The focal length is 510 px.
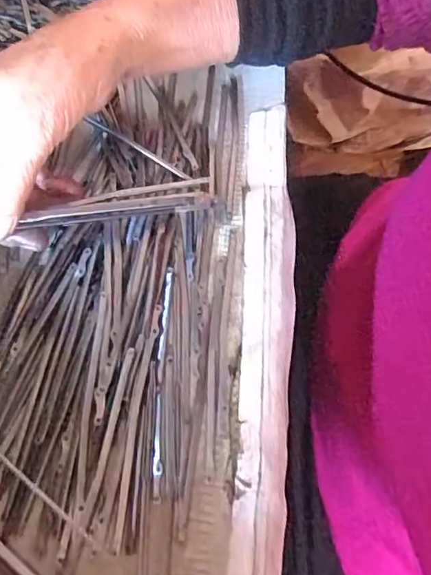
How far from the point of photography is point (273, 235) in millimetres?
276

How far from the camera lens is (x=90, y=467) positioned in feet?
0.779

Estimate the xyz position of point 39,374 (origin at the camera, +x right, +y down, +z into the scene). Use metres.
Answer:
(-0.083, 0.039, 0.249)

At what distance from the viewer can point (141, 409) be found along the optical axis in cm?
24.6

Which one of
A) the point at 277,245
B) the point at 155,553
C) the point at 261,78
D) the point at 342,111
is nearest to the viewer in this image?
the point at 155,553

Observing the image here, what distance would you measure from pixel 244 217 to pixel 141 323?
0.261 feet

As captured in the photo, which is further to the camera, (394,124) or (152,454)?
(394,124)

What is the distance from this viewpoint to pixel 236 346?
10.21 inches

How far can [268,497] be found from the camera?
239 mm

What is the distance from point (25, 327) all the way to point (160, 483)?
0.302 ft

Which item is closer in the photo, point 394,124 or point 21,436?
point 21,436

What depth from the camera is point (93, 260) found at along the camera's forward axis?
260 mm

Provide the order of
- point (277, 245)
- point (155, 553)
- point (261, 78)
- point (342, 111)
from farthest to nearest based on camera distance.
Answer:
point (342, 111) → point (261, 78) → point (277, 245) → point (155, 553)

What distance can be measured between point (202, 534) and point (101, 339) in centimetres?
8.7

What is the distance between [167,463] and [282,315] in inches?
3.27

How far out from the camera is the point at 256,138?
0.297 m

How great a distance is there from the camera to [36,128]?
200mm

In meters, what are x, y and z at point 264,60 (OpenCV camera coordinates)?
(0.032, -0.141, 0.297)

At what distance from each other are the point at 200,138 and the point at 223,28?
6.5 centimetres

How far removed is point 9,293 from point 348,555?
26.7 cm

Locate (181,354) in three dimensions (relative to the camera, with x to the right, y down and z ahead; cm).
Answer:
(-1.7, 2.9, 25.5)

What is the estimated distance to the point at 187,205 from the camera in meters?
0.262

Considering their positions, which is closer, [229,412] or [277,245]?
[229,412]
